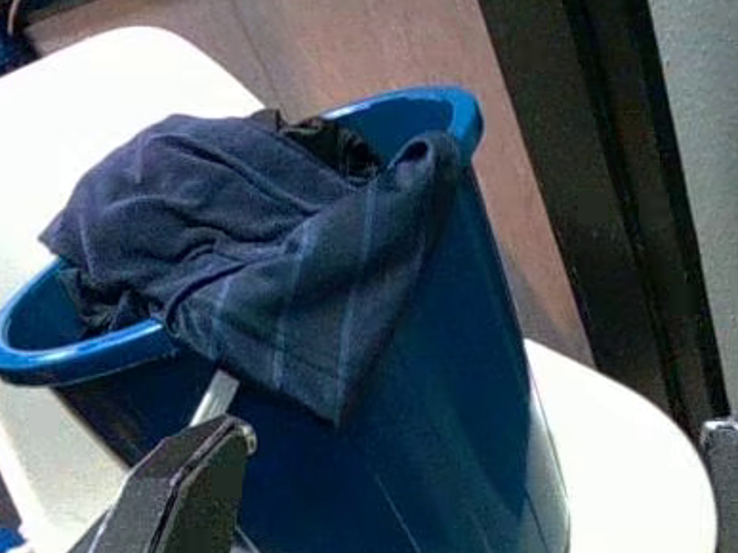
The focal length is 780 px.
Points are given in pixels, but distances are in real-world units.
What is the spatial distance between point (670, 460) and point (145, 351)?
15.04 inches

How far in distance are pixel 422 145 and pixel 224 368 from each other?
13.5 centimetres

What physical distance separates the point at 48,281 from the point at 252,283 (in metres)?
0.24

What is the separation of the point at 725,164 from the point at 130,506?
736 millimetres

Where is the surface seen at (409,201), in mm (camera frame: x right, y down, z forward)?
(18, -32, 339)

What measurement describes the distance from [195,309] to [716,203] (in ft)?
1.86

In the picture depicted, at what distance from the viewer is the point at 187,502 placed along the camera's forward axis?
8.6 cm

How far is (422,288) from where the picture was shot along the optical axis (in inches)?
14.40

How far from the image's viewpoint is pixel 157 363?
34.6cm

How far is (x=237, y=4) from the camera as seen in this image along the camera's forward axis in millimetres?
1070

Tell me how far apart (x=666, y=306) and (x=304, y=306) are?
20.55 inches

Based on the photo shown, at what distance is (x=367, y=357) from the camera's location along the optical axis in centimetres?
32.6

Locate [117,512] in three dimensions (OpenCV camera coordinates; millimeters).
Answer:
(-27, 25, 84)

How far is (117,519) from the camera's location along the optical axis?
82 millimetres

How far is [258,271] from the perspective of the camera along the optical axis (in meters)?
0.32

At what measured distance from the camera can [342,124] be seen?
528 millimetres

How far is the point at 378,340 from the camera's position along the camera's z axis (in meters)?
0.33

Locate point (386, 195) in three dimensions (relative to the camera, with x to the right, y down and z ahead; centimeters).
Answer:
(0.8, -3.4, 33.9)
